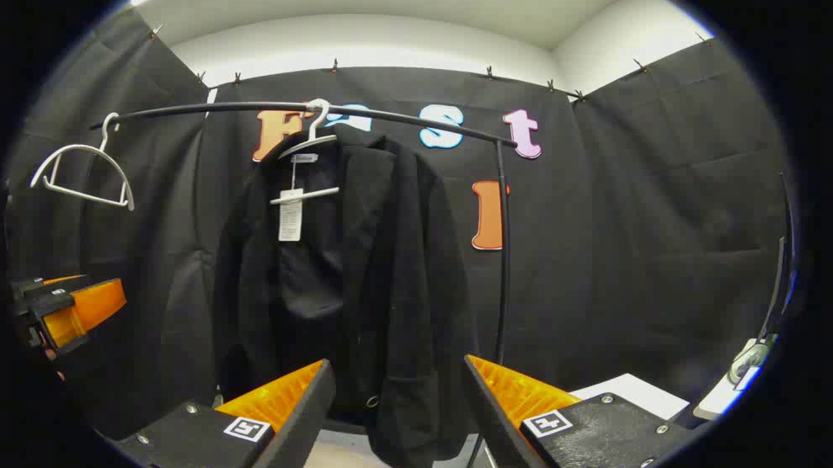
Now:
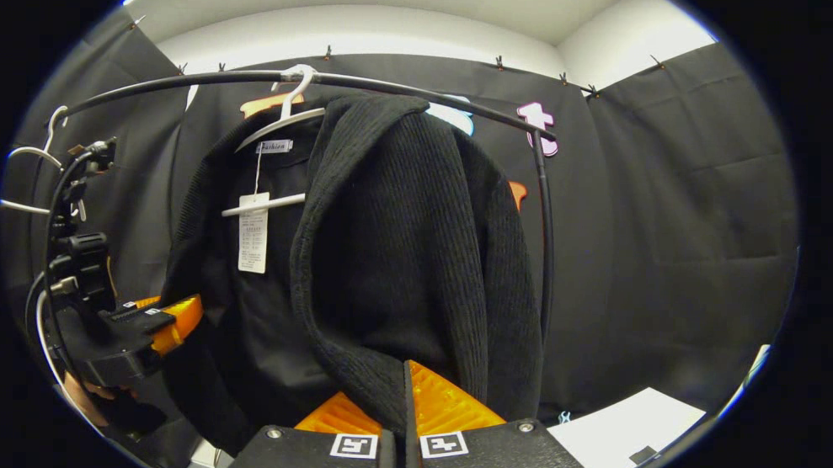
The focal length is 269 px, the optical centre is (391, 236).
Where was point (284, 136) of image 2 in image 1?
[311, 151]
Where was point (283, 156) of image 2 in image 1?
[310, 164]
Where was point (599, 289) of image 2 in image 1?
[580, 279]
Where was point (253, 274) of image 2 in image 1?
[290, 242]
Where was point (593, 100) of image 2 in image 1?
[579, 105]
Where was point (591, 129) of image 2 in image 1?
[575, 132]
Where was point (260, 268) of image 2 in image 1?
[296, 238]
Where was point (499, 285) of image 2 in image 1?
[435, 238]
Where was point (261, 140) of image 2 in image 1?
[295, 153]
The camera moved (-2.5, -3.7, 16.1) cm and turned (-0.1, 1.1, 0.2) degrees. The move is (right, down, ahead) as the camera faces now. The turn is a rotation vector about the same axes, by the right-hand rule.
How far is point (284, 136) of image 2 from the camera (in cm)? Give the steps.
Match in image 1: (311, 151)
Lens distortion: too large to triangulate
Estimated depth ≈ 28.0 cm
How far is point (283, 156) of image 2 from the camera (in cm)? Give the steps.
Match in image 1: (310, 164)
Lens distortion: too large to triangulate
Estimated depth ≈ 28.2 cm
